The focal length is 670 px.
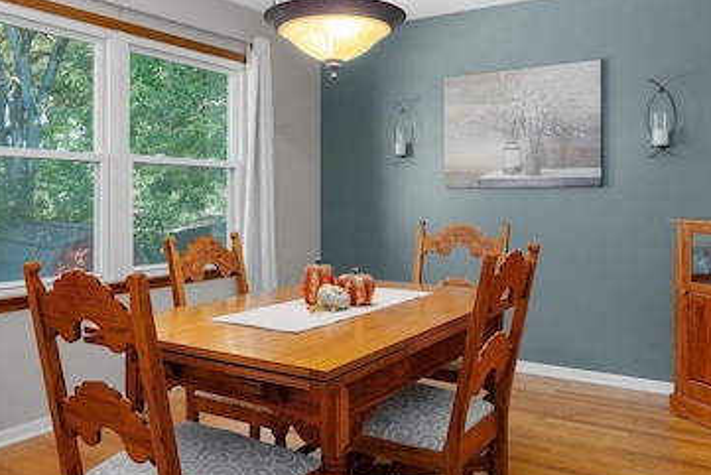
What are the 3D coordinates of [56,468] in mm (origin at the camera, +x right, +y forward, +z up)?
(-1252, 2845, -957)

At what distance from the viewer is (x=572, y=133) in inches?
158

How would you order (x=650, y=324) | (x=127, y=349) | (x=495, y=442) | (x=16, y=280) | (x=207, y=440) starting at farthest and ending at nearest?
(x=650, y=324) > (x=16, y=280) > (x=495, y=442) > (x=207, y=440) > (x=127, y=349)

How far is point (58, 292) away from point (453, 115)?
3.35 metres

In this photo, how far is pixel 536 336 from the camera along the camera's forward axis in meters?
4.26

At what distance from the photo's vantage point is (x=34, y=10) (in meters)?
3.12

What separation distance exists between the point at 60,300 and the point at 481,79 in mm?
3373

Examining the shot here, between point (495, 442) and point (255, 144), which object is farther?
point (255, 144)

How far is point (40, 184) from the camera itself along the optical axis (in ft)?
10.8

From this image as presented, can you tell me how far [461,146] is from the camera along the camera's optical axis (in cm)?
440

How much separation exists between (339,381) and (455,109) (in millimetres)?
3134

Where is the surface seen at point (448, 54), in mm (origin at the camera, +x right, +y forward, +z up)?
(616, 4441, 1227)

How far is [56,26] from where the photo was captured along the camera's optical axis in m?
3.26

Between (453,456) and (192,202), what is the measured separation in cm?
273

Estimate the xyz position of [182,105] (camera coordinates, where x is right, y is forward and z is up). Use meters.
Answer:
(-1.06, 4.03, 0.81)

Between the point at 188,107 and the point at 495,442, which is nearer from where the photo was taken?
the point at 495,442

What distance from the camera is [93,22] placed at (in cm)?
338

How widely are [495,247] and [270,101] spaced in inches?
79.3

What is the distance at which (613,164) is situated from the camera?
396 centimetres

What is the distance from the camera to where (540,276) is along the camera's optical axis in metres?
4.23

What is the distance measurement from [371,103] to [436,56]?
0.58 metres

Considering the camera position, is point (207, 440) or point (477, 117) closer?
point (207, 440)

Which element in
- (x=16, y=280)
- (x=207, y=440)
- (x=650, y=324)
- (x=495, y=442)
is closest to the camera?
(x=207, y=440)
